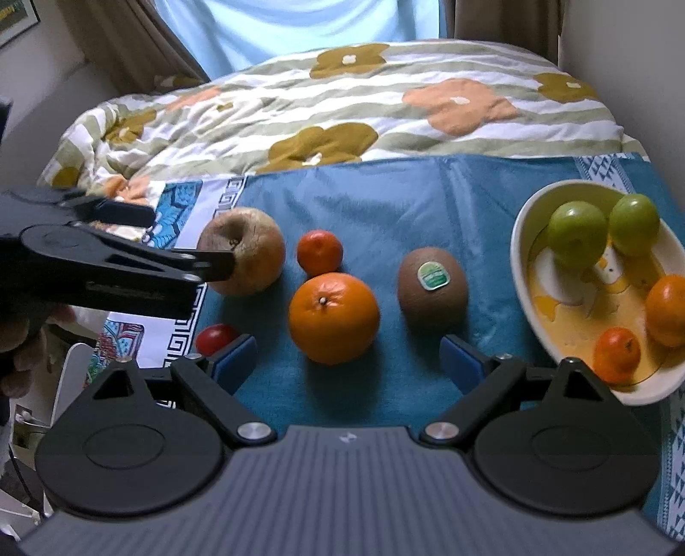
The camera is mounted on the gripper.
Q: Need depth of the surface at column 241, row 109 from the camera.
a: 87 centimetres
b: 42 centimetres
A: a
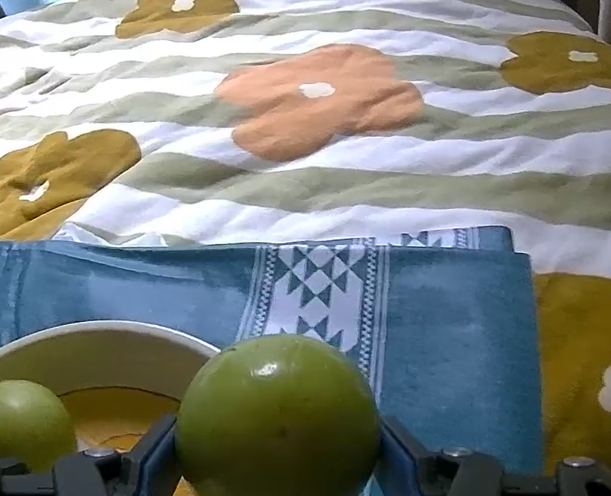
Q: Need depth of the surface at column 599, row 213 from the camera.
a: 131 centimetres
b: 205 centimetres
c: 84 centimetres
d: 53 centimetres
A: d
